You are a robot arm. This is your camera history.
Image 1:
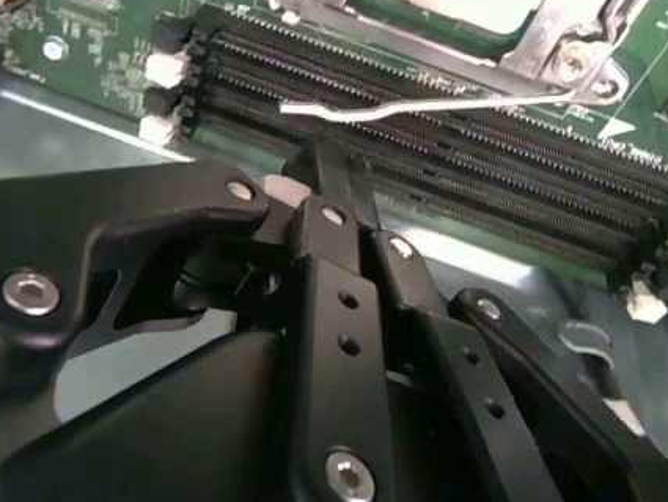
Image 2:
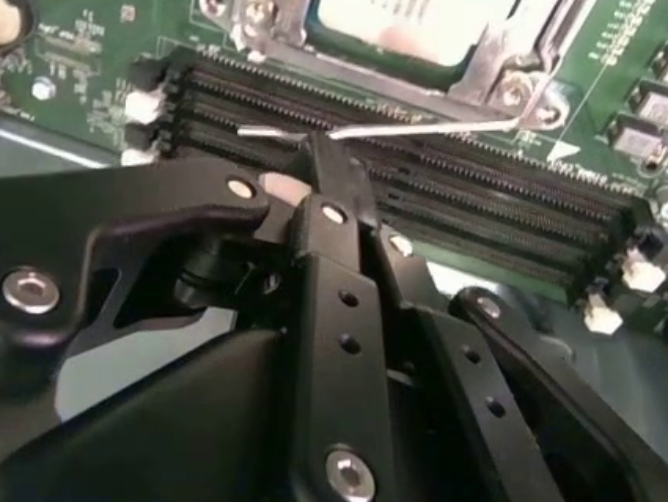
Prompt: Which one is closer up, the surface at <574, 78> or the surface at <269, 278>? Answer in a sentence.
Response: The surface at <269, 278> is closer to the camera.

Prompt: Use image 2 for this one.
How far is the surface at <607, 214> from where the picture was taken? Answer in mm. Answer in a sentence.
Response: The surface at <607, 214> sits about 185 mm away.

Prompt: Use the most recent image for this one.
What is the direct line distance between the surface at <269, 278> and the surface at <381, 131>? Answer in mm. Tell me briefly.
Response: Roughly 81 mm.

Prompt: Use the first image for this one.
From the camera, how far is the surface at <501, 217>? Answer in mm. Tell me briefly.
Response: Looks like 192 mm.

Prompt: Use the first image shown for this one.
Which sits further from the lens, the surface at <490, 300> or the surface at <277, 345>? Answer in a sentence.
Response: That's the surface at <490, 300>.

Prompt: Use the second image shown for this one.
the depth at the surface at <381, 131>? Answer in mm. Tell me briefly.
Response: Looks like 178 mm.

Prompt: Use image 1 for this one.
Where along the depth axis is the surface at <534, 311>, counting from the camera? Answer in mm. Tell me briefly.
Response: Approximately 198 mm.

